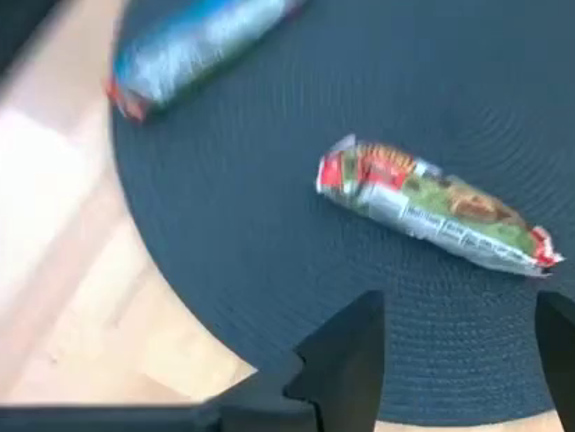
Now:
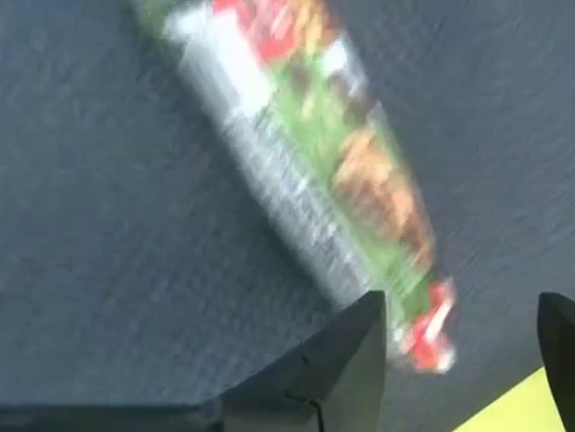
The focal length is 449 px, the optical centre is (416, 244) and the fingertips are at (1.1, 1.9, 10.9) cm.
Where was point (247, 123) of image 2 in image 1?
[407, 212]
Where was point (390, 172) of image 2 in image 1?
[474, 194]
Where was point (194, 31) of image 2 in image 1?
[369, 197]
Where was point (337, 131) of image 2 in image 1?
[440, 193]
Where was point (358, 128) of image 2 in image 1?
[447, 187]
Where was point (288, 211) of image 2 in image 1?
[442, 233]
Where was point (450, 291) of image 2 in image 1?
[544, 231]
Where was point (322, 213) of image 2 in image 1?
[458, 226]
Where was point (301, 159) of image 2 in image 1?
[434, 212]
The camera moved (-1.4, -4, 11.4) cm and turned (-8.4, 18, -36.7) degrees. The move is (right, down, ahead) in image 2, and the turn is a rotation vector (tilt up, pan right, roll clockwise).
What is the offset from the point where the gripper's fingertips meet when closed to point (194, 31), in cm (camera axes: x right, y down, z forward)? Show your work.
Same point in image 1: (369, 197)
Lens distortion: small
Corrected for the turn = (369, 197) rotated by (8.4, -18, 36.7) degrees = (288, 59)
Parallax in x = 288 - 194 = 94 px
Pixels from centre = 288 - 416 = -128 px
Depth = (focal length * move right - pixels from centre * move ahead) / parallax = (449 * (-1.4) - (-128) * 11.4) / 94 = (-628.6 - (-1459.2)) / 94 = 830.6 / 94 = 8.8 cm
Right of the camera = (x - centre x) * depth / focal length = (194 - 416) * 8.8 / 449 = -4.4 cm
Down from the camera = (y - centre y) * depth / focal length = (31 - 244) * 8.8 / 449 = -4.2 cm
Offset = (right, down, depth) - fingertips = (-4.4, -4.2, 8.8) - (1.1, 1.9, 10.9) = (-5.5, -6.1, -2.1) cm
If I closed now, would that point be between the fingertips? no
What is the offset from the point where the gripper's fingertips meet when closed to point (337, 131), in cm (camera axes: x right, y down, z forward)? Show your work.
Same point in image 1: (440, 193)
Lens distortion: small, but the parallax is too slight for a reliable depth
Depth: about 10.8 cm
Right of the camera = (x - centre x) * depth / focal length = (337 - 416) * 10.8 / 449 = -1.9 cm
Down from the camera = (y - centre y) * depth / focal length = (131 - 244) * 10.8 / 449 = -2.7 cm
Offset = (right, down, depth) - fingertips = (-1.9, -2.7, 10.8) - (1.1, 1.9, 10.9) = (-3.0, -4.6, -0.1) cm
If I closed now, would that point be between the fingertips? no
